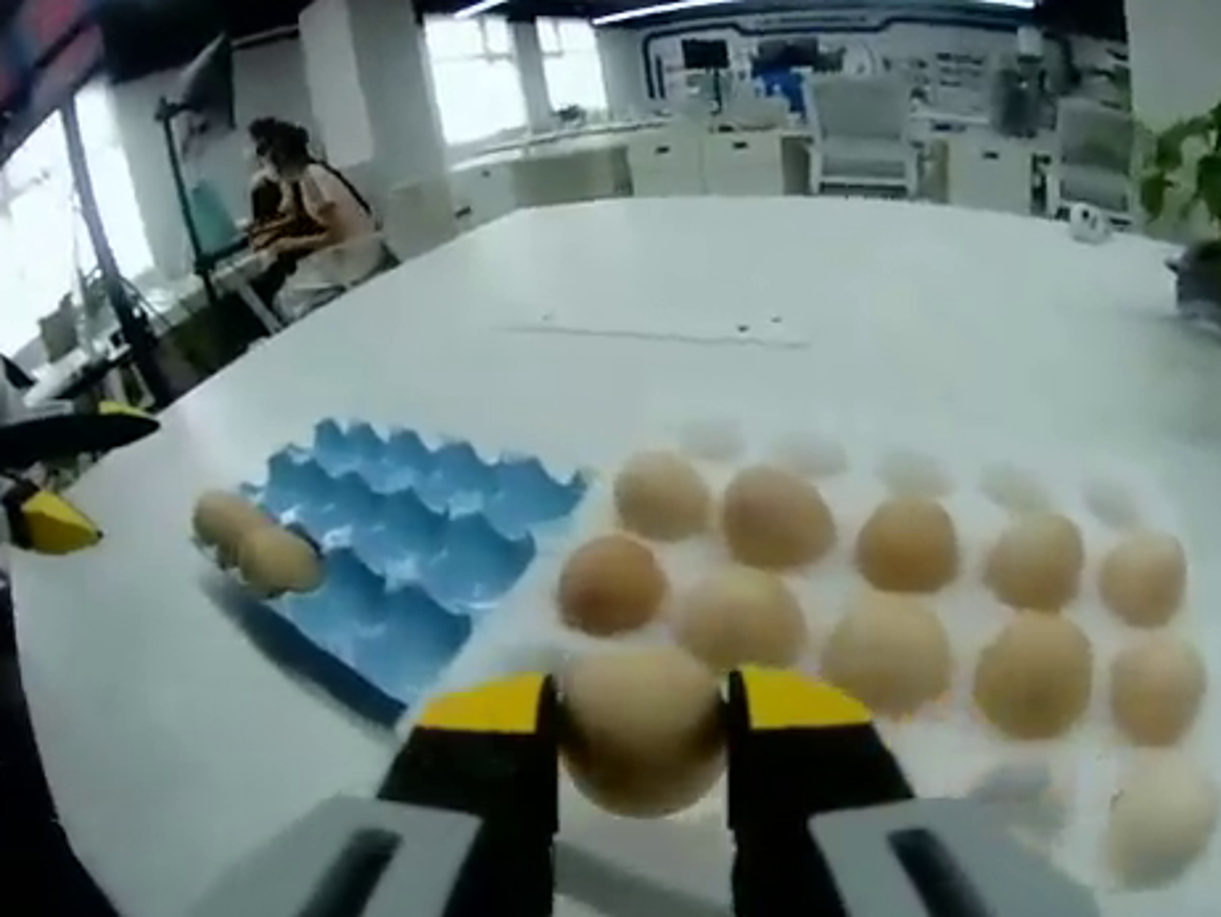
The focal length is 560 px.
width across the brown egg at pixel (611, 587) ... 3.9 centimeters
depth of the brown egg at pixel (611, 587) ... 18.9 centimeters
the blue egg tray at pixel (421, 527) distance to camera ... 26.1 centimeters
